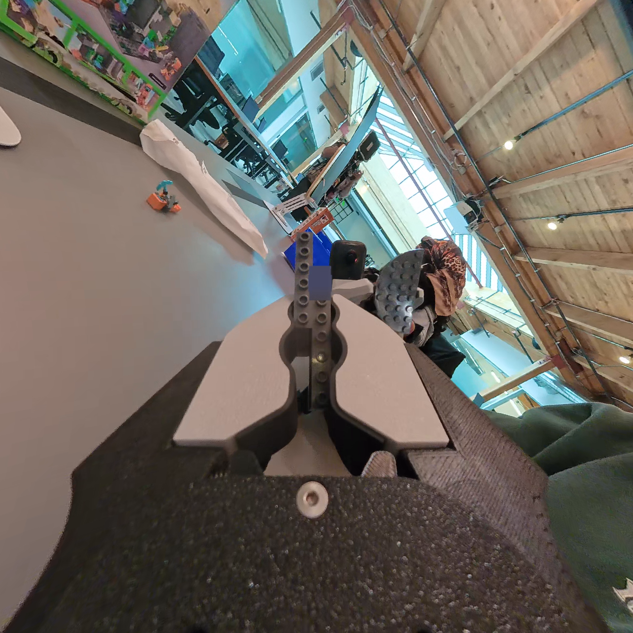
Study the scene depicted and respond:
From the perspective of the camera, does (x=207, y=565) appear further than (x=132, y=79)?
No

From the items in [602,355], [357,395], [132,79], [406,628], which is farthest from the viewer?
[602,355]

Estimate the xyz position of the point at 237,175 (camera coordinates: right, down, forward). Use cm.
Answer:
(-28.4, -51.0, 95.9)

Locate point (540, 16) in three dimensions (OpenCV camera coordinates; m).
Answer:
(2.054, -2.749, 2.432)

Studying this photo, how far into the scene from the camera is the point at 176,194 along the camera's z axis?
377mm

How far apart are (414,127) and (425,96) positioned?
0.467 metres

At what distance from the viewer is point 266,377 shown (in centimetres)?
7.9

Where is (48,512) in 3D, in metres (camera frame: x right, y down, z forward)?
(-0.103, 0.075, 0.102)

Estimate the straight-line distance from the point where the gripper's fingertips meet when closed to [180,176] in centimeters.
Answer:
42.1

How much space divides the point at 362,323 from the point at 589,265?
4.905 metres

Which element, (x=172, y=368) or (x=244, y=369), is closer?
(x=244, y=369)

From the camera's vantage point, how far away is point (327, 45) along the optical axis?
14.317ft

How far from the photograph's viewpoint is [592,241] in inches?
138.52

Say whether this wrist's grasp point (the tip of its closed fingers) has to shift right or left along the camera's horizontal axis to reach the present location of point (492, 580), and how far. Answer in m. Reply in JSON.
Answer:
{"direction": "right", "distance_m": 0.028}

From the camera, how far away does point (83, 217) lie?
0.207m

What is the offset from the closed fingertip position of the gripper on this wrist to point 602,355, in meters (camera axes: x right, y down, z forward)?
(4.873, 0.680, 4.380)

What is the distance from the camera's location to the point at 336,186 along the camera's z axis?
1674mm

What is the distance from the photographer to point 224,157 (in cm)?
370.7

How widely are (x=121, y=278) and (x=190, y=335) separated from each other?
66 mm

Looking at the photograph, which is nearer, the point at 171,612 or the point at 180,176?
the point at 171,612

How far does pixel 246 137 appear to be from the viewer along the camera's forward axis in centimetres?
306.6

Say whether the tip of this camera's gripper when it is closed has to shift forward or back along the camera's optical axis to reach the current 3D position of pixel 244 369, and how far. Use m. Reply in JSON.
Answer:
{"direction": "back", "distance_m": 0.062}

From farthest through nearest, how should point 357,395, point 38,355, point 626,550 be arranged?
point 626,550
point 38,355
point 357,395

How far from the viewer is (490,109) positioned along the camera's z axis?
3592mm

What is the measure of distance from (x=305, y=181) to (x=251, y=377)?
1.910 meters

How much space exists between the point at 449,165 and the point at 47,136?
5614mm

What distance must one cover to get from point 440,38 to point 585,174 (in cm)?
265.6
